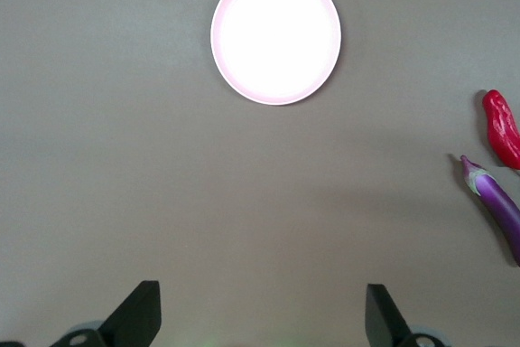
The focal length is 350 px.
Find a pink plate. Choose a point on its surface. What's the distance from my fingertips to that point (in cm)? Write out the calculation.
Where the fingertips would meet: pixel (263, 304), depth ≈ 16.4 cm
Pink plate: pixel (275, 32), depth ≈ 54.4 cm
Ahead = object depth − fingertip depth = 54.4 − 16.4 = 38.0 cm
Right of the fingertips ≈ -0.5 cm
Down from the fingertips ≈ -28.0 cm
Total distance = √(ahead² + right² + down²) = √(38.0² + (-0.5)² + (-28.0)²) = 47.2 cm
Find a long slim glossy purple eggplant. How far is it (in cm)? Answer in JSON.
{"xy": [515, 229], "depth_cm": 57.5}
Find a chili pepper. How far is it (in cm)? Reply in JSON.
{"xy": [504, 136], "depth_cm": 54.3}
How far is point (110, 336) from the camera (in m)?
0.11
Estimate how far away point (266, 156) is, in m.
0.60
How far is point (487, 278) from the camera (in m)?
0.64
